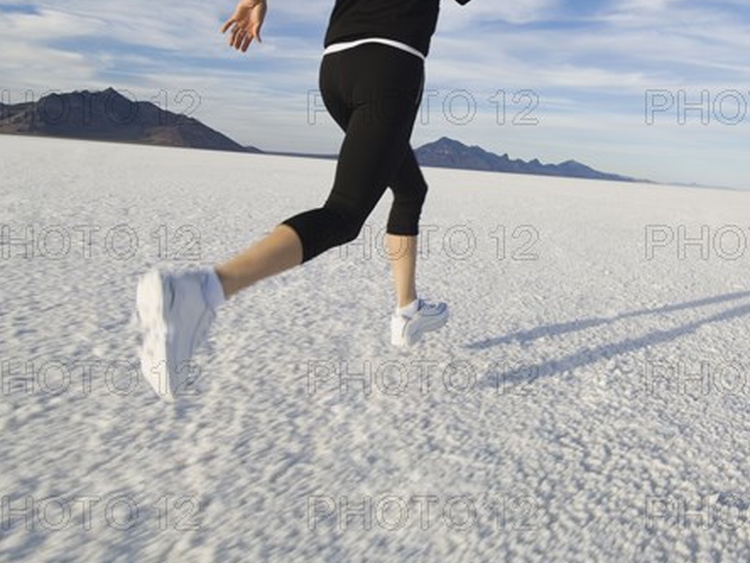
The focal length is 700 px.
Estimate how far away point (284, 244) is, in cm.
146.3
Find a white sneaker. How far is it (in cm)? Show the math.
Pixel: (173, 327)
Edges: (168, 399), (176, 273)
Apparent size = √((176 - 168)² + (399 - 273)²) = 126 px
True size ≈ 24.3 cm
Distance = focal length · true size / apparent size = 700 · 24.3 / 126 = 135.0 cm
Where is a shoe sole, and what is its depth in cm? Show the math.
Pixel: (154, 335)
Edges: (147, 273), (163, 398)
Apparent size = √((163 - 147)² + (398 - 273)²) = 126 px
True size ≈ 24.1 cm
Distance = focal length · true size / apparent size = 700 · 24.1 / 126 = 133.9 cm
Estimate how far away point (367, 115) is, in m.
1.651
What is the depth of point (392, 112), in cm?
164.4
